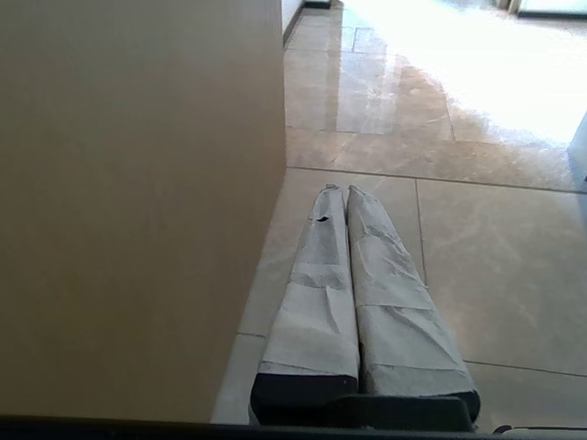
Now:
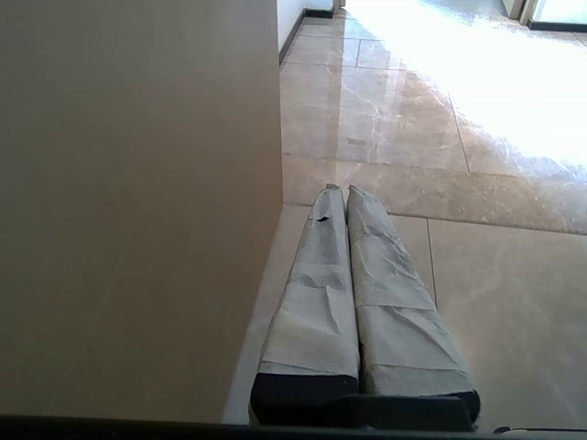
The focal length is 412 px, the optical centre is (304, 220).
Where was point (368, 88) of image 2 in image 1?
[363, 70]
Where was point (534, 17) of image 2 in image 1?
[521, 6]
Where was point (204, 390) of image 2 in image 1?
[225, 294]
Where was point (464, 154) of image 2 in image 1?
[450, 126]
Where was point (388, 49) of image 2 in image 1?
[382, 36]
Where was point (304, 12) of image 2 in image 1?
[303, 3]
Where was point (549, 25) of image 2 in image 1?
[535, 14]
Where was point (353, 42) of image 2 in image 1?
[349, 30]
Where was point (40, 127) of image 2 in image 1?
[138, 31]
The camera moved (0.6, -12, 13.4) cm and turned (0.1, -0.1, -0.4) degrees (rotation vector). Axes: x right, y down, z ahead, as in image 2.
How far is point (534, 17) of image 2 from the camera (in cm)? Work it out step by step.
In image 1: (521, 6)
Lens distortion: small
Corrected for the turn = (521, 6) rotated by (-0.1, 0.1, 0.4) degrees = (523, 8)
Disparity in x = 523 - 534 = -11 px
Pixels from centre = 523 - 304 = 219 px
Depth = (focal length * move right - pixels from centre * move ahead) / disparity = (412 * 0.6 - 219 * 13.4) / (-11) = (247.2 - 2934.6) / (-11) = -2687.4 / (-11) = 244.3 cm
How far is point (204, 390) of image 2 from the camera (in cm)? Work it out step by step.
In image 1: (225, 294)
Lens distortion: small
Corrected for the turn = (225, 294) rotated by (-0.1, 0.1, 0.4) degrees = (225, 294)
Disparity in y = 294 - 390 = -96 px
Pixels from centre = 294 - 220 = 74 px
Depth = (focal length * move down - pixels from centre * move ahead) / disparity = (412 * (-12) - 74 * 13.4) / (-96) = (-4944 - 991.6) / (-96) = -5935.6 / (-96) = 61.8 cm
